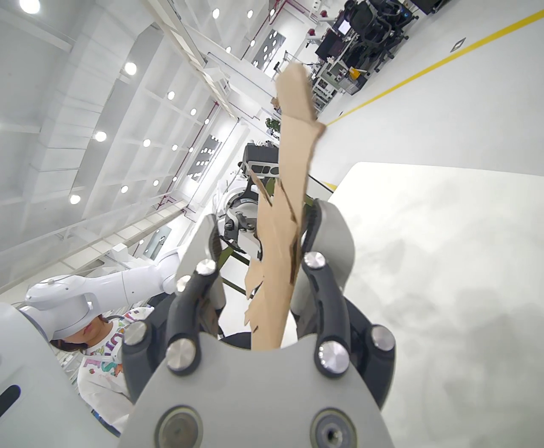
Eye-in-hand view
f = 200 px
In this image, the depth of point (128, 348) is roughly 6.1 cm.
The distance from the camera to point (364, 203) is 44.2 cm.
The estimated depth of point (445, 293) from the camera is 21.4 cm.
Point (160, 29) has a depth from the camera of 342.7 cm.
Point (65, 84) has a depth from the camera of 273.8 cm.
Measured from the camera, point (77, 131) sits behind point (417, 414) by 319.8 cm.
